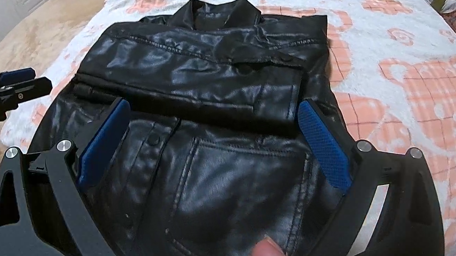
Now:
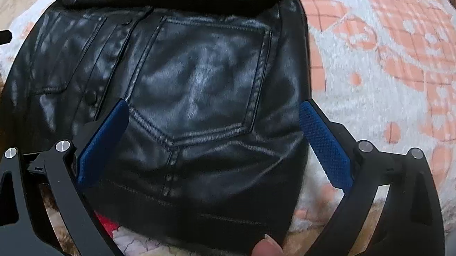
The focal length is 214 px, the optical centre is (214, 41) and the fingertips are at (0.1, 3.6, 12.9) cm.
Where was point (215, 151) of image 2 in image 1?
out of view
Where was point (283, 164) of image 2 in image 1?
out of view
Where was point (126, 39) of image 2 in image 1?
[156, 162]
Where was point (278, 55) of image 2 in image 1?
[319, 186]
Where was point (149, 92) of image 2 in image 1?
[190, 226]
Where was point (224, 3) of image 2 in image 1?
[262, 124]
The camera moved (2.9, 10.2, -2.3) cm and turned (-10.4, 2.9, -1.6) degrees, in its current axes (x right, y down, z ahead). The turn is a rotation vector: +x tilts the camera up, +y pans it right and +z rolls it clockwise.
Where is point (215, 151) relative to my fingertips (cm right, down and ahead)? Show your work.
Match in image 1: out of view, so can't triangulate
Depth: about 16.1 cm
Right of the camera: about 0.1 cm
Down from the camera: about 9.1 cm
From the fingertips = (right, down, depth) - fingertips = (0.1, 9.1, 16.1) - (0.1, 3.6, 12.9) = (0.0, 5.5, 3.2) cm
Between the fingers? no
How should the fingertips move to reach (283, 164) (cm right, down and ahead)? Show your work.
Match in image 1: out of view, so can't triangulate
Depth: about 13.9 cm
Right of the camera: about 5.3 cm
Down from the camera: about 9.5 cm
From the fingertips = (right, down, depth) - fingertips = (5.3, 9.5, 13.9) - (0.1, 3.6, 12.9) = (5.2, 5.9, 1.0) cm
Between the fingers? no
